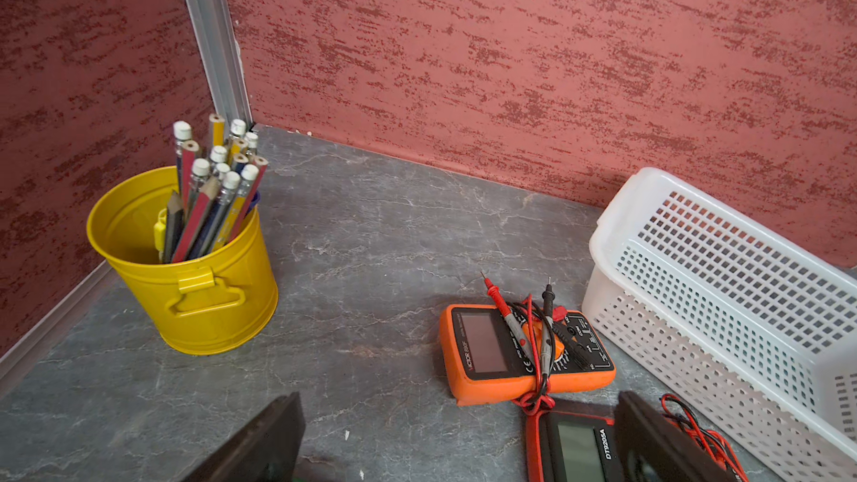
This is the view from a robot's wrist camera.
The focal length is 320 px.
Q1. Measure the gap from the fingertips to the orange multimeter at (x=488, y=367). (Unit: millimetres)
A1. approx. 187 millimetres

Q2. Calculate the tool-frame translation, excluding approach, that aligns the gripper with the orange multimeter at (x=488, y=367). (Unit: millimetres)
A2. right 28 millimetres, then down 132 millimetres

